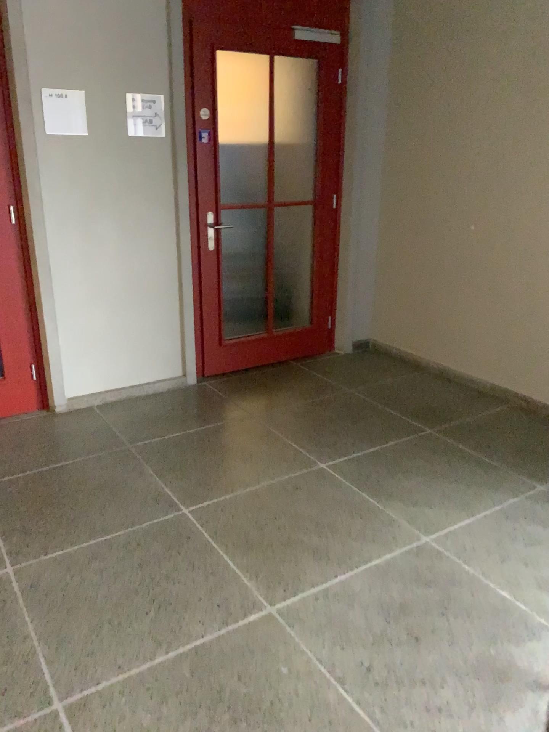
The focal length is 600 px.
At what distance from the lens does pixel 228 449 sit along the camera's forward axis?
10.1 feet

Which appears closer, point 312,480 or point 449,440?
point 312,480

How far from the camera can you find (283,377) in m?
4.04

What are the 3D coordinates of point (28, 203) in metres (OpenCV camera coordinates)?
(-1.27, -0.80, 3.12)

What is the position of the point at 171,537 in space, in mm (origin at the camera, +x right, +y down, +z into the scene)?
(-399, 703, 2354)

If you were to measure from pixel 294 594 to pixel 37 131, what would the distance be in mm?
2512

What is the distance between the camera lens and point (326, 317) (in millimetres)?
4434

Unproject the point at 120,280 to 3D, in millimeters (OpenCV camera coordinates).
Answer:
(-887, -450, 3480)

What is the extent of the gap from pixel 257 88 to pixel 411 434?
2.73 m

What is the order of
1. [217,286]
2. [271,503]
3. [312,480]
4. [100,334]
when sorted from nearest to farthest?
1. [271,503]
2. [312,480]
3. [100,334]
4. [217,286]

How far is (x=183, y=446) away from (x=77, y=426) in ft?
2.15

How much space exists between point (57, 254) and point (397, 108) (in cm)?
242

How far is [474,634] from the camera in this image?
190cm

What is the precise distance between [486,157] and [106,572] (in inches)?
118

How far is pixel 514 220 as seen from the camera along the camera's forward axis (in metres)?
3.42

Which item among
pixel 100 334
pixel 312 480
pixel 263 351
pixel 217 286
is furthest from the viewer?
pixel 263 351

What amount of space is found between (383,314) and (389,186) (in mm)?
926

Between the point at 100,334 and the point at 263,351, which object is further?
the point at 263,351

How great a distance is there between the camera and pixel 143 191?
134 inches

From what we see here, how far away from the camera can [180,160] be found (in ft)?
11.4

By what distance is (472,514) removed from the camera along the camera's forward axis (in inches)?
99.2

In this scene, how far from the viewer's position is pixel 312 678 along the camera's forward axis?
1.73 meters

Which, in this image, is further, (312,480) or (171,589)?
(312,480)
